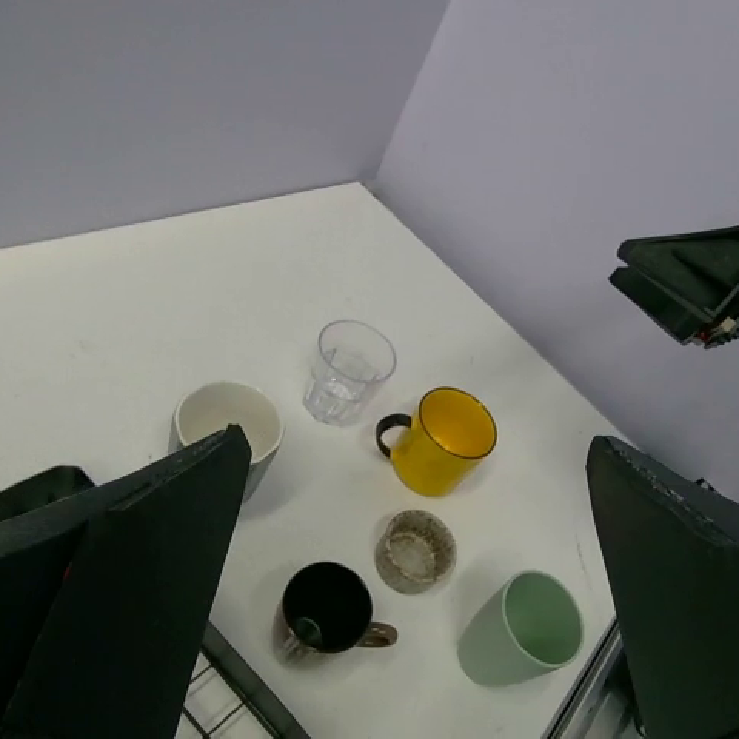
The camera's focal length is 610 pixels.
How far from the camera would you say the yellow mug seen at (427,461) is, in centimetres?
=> 60.1 centimetres.
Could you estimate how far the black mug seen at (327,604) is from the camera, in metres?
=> 0.479 metres.
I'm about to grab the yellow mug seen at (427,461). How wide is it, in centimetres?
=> 11.7 centimetres.
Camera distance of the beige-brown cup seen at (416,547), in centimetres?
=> 59.2 centimetres.
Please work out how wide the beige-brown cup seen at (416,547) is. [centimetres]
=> 7.7 centimetres.
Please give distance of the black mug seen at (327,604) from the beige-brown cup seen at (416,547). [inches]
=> 5.2 inches.
